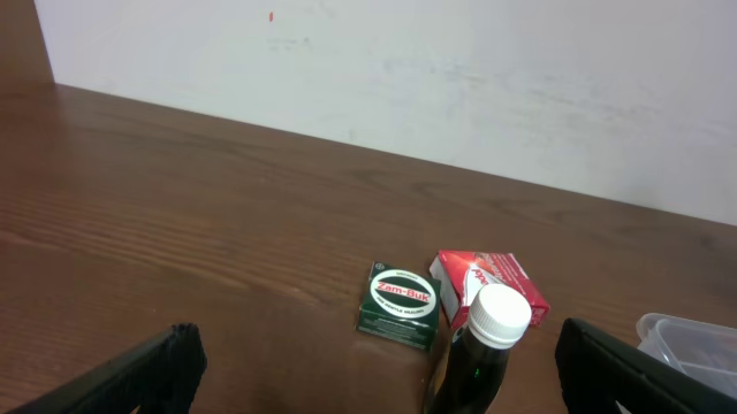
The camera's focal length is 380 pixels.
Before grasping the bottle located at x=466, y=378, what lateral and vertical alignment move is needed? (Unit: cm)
right by 5.3 / down by 10.2
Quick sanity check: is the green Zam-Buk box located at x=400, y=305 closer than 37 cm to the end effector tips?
Yes.
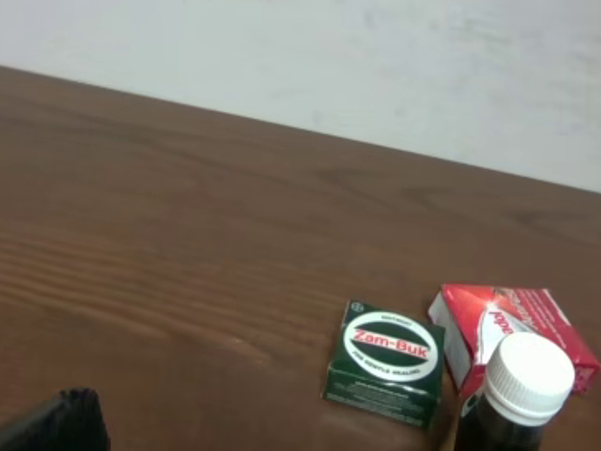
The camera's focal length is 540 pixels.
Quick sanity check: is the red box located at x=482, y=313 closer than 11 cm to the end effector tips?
No.
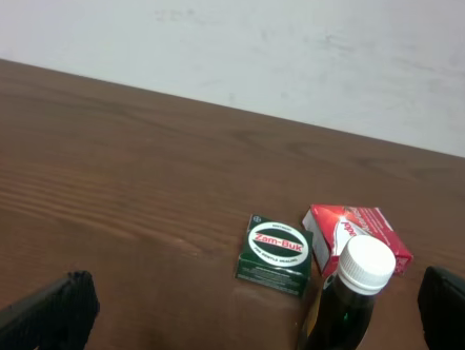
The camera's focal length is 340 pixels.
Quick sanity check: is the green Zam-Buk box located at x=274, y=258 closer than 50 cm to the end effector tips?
Yes.
